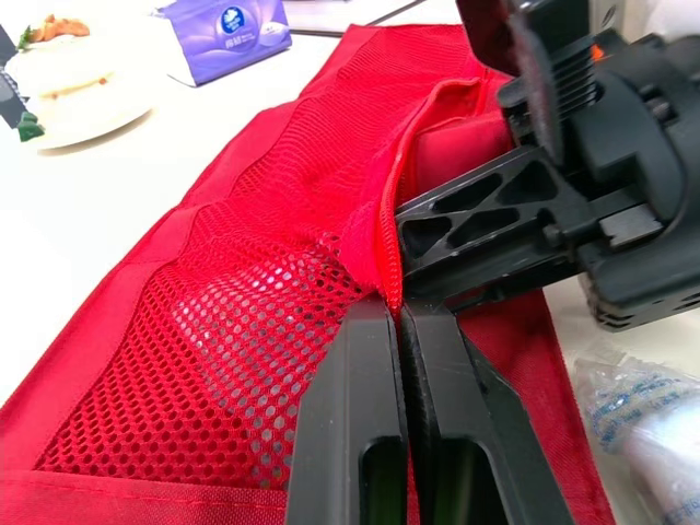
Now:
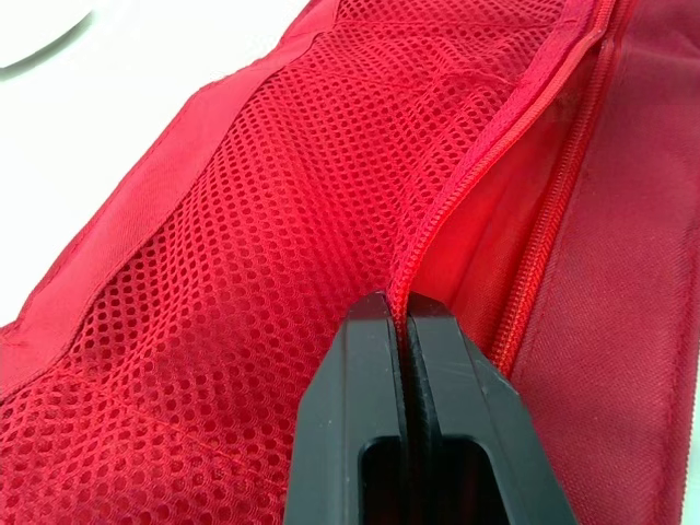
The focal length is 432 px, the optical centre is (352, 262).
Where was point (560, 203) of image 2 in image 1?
hidden
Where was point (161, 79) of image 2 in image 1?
[186, 175]
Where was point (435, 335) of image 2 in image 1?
on the gripper
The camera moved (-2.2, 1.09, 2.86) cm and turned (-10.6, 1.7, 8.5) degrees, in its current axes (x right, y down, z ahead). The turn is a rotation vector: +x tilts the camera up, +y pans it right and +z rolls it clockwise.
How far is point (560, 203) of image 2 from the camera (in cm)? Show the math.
In image 1: hidden, so can't triangulate
Depth by eye ≈ 11.1 cm
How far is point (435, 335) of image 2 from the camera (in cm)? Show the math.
In image 1: it moves with the camera, so can't triangulate
Depth by eye ≈ 7.1 cm
